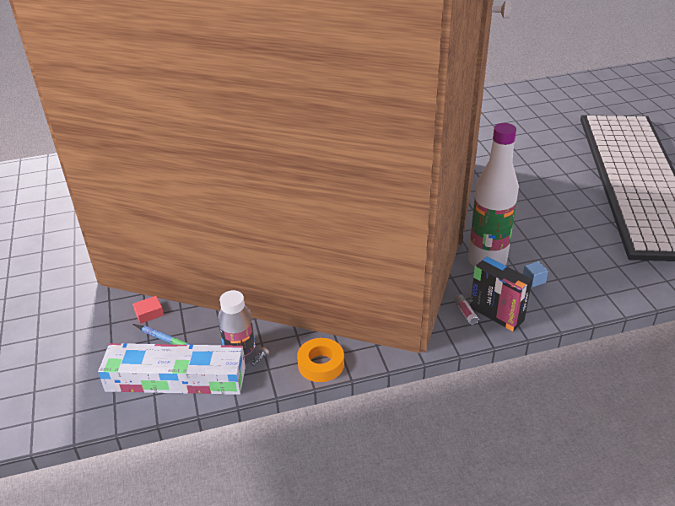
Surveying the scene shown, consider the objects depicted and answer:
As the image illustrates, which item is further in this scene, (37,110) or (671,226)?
(37,110)

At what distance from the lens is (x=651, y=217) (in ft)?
3.896

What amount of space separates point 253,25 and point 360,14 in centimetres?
11.9

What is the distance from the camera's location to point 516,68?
10.336ft

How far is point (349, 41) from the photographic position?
743 millimetres

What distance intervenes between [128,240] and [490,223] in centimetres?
51.8

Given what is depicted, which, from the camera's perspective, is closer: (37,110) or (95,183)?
(95,183)

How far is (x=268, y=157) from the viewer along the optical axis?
2.842 feet

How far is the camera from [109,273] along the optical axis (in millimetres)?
1094

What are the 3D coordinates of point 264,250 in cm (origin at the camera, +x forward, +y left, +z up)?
(96.5, 9.6, 0.3)

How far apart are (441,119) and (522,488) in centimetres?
108.6

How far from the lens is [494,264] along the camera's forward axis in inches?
39.79

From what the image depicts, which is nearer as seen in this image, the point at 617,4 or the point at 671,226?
the point at 671,226

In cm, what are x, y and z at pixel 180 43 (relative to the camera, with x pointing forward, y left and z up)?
(80.6, 17.3, 23.0)

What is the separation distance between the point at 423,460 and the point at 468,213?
67.5cm

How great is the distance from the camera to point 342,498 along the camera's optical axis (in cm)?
158.1

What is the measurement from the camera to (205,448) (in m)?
1.691
